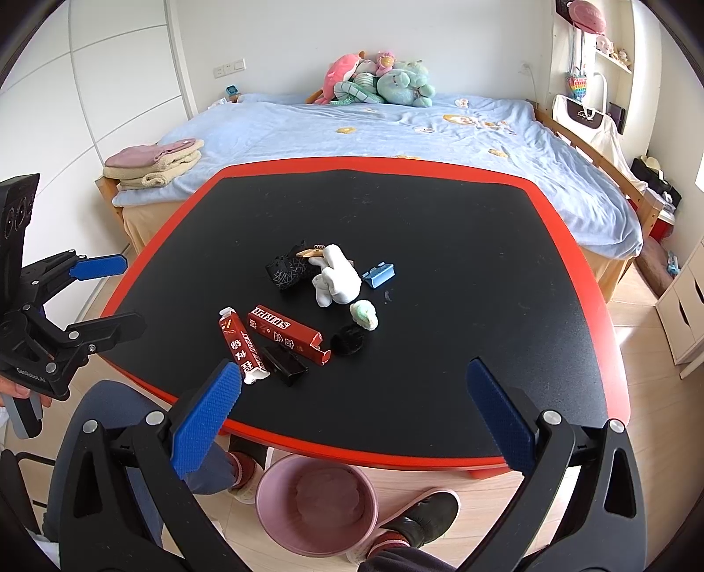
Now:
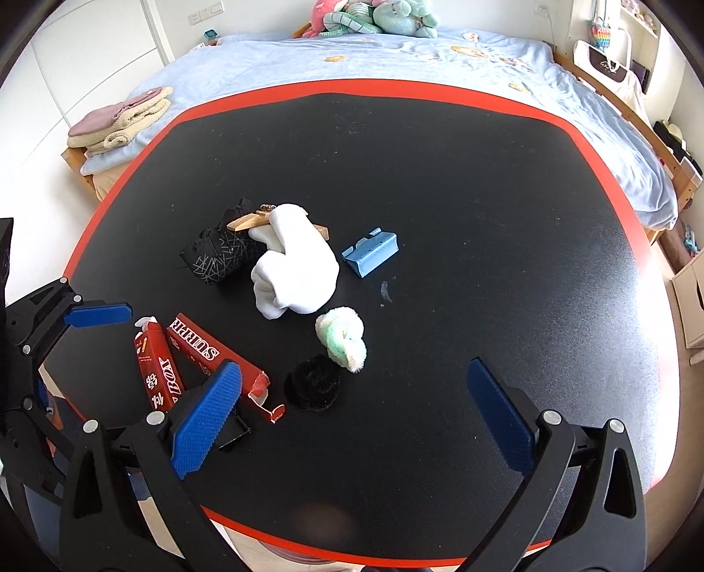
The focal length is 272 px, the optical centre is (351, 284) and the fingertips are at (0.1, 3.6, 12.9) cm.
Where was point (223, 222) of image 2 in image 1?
[292, 252]
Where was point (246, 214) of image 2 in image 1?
[307, 249]
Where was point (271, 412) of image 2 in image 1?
[323, 355]
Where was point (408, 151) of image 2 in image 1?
[403, 216]
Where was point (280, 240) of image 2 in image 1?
[330, 264]
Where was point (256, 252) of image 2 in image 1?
[311, 272]
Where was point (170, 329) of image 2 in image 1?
[251, 314]
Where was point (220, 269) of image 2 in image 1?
[289, 280]
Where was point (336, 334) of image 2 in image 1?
[362, 310]
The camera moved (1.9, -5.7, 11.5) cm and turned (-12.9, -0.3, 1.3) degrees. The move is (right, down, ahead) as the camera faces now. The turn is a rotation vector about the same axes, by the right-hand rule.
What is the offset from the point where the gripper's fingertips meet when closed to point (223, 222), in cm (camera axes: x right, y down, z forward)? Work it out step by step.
Match in image 1: (292, 252)
Lens distortion: too large to triangulate
Estimated depth ≈ 15.8 cm
Right of the camera ≈ -8.3 cm
Down from the camera ≈ -4.0 cm
Offset = (right, down, depth) - fingertips = (-8.3, -4.0, 15.8) - (0.1, 3.6, 12.9) = (-8.4, -7.6, 2.9) cm
Between the fingers? no
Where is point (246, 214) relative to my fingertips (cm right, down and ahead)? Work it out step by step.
Match in image 1: (307, 249)
Lens distortion: too large to triangulate
Estimated depth ≈ 16.2 cm
Right of the camera ≈ -6.8 cm
Down from the camera ≈ -4.5 cm
Offset = (right, down, depth) - fingertips = (-6.8, -4.5, 16.2) - (0.1, 3.6, 12.9) = (-6.9, -8.1, 3.3) cm
Between the fingers? no
